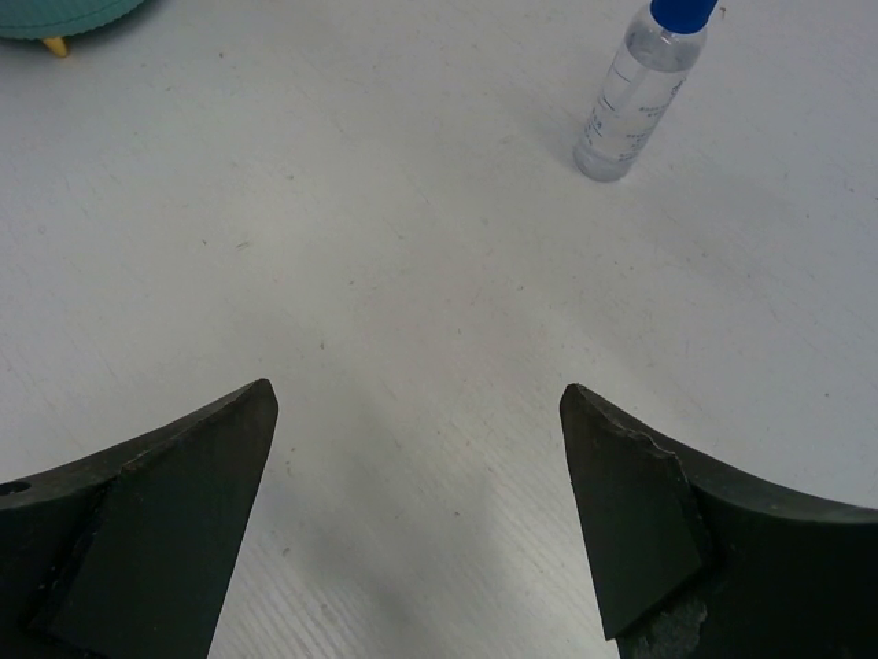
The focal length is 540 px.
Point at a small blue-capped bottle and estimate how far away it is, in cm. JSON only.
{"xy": [666, 35], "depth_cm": 20.9}
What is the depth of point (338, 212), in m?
0.275
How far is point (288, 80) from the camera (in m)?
0.302
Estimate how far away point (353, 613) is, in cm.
21.4
